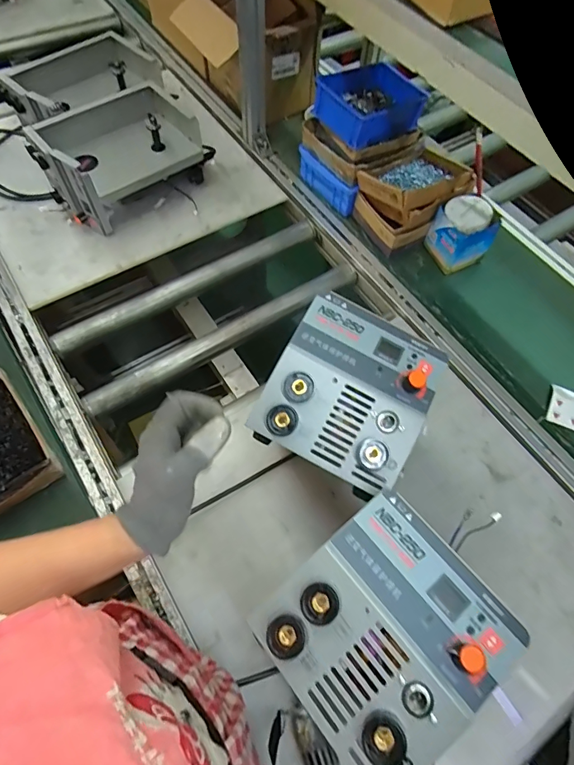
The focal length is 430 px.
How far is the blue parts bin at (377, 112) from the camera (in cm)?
84.4
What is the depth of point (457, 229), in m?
0.80
